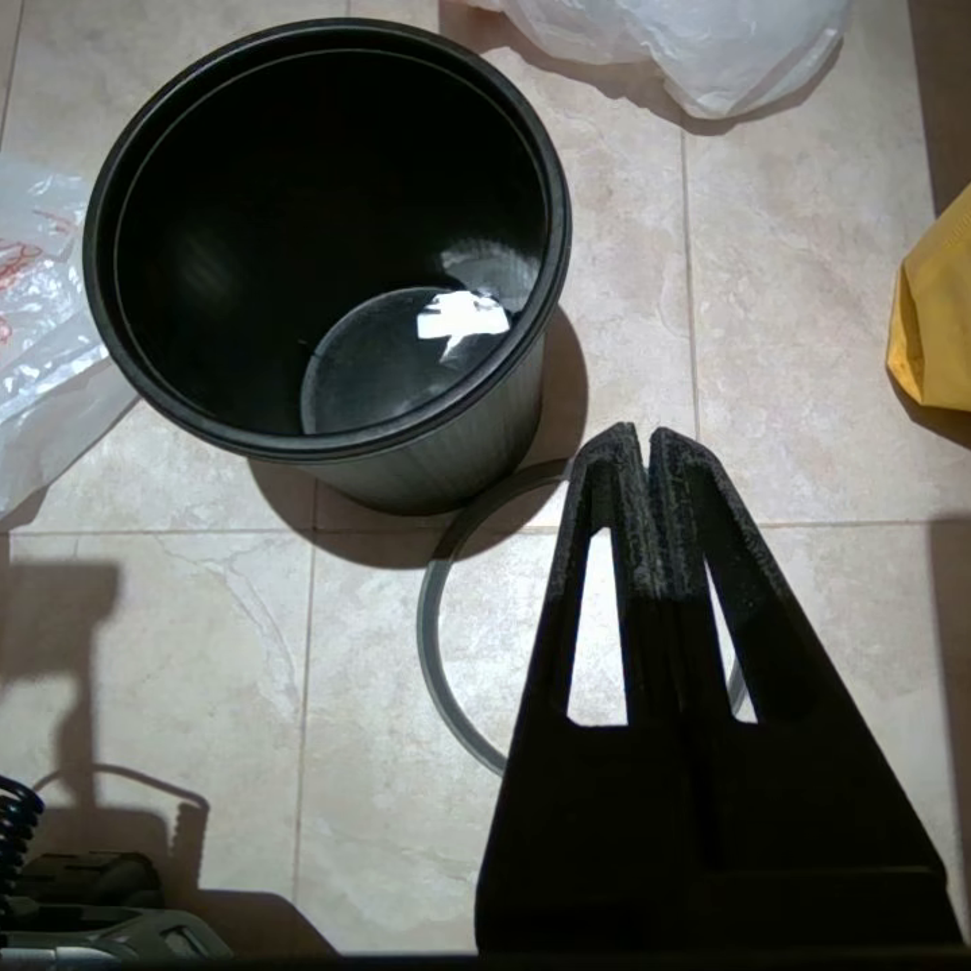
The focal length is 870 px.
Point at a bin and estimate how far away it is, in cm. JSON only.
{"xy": [157, 162], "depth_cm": 48.6}
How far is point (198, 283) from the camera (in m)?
0.545
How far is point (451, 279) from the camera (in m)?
0.708
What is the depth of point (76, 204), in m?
0.732
